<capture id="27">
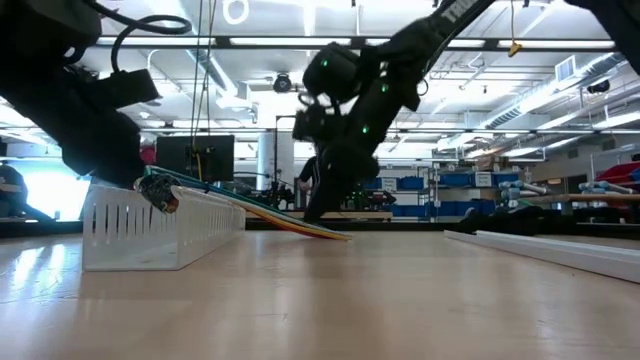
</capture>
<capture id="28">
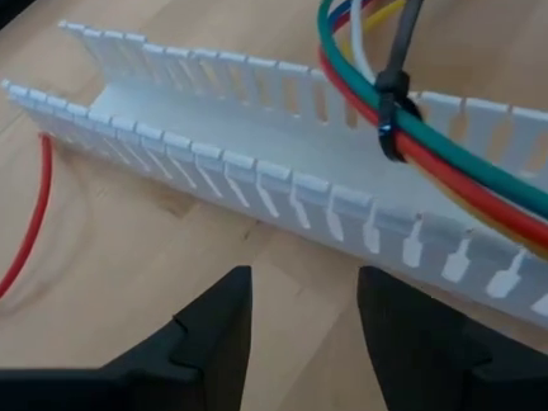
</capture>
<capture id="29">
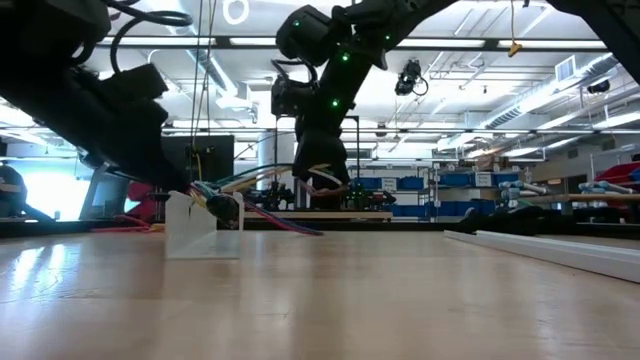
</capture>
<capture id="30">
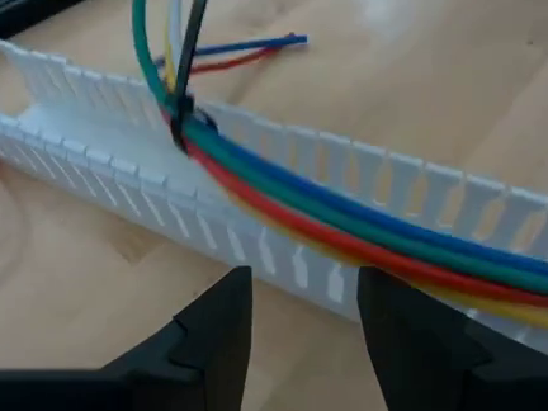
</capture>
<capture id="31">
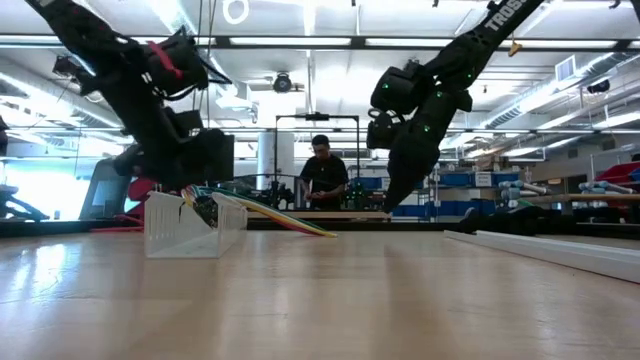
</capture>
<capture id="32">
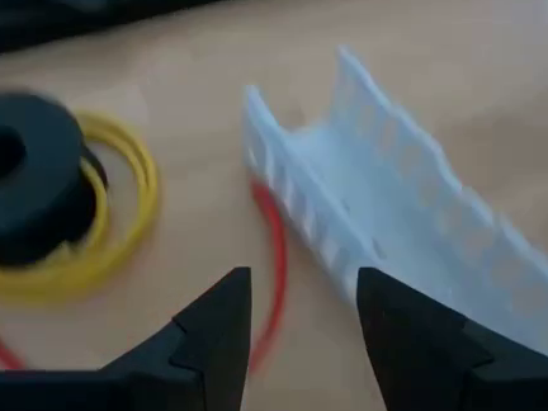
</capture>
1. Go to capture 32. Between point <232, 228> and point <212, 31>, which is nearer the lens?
Point <232, 228> is nearer the lens.
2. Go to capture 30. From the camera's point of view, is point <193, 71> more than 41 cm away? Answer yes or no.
No
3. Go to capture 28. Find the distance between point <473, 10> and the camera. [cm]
22.1 cm from the camera.
